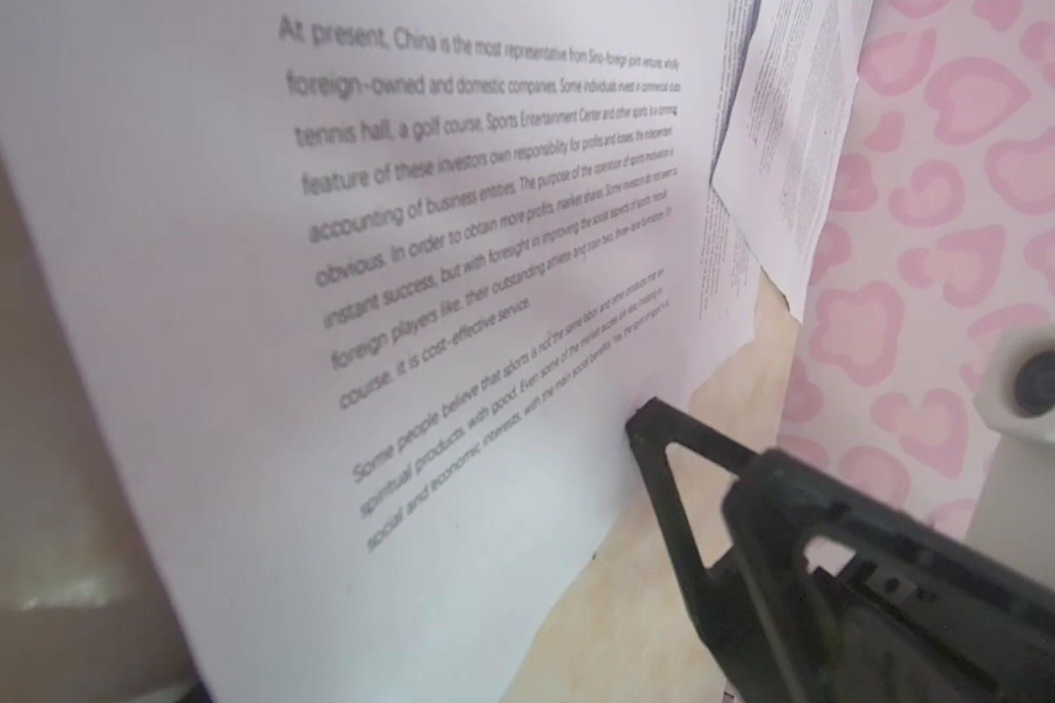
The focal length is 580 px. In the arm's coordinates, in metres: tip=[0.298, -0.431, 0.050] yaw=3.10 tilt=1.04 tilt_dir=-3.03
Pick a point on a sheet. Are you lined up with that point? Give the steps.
Sheet: pixel (342, 42)
Going straight down, the gripper lands at: (389, 559)
Offset right in the picture ≈ 0.001 m
Offset up in the picture ≈ 0.086 m
Picture right, in the arm's axes = (cos(yaw), sin(yaw)) = (cos(3.10), sin(3.10)) = (-0.999, 0.042)
Picture up, in the arm's axes = (-sin(yaw), cos(yaw)) = (-0.042, -0.999)
Move = offset right · picture right + offset up · picture up = 0.001 · (-0.999, 0.042) + 0.086 · (-0.042, -0.999) = (-0.005, -0.086) m
Goal = tip + move = (0.298, -0.431) + (-0.005, -0.086) = (0.293, -0.517) m
Length of the move = √((-0.005)² + (-0.086)²) = 0.086 m
Lined up (within 0.02 m)? 0.086 ≥ 0.02, so no
